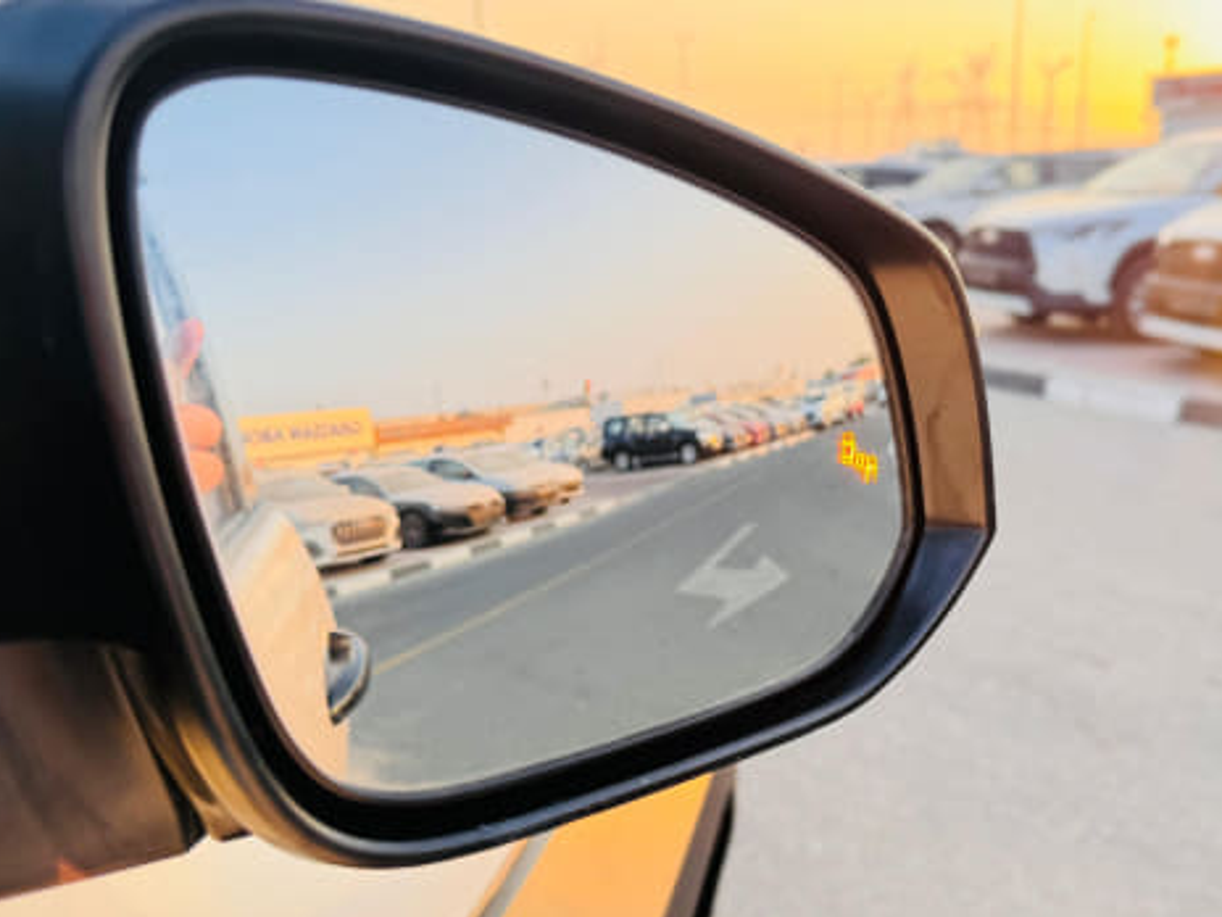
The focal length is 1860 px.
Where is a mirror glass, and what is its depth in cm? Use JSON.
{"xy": [504, 425], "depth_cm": 38.0}
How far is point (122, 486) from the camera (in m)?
0.283
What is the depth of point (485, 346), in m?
0.396
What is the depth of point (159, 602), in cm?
28.8
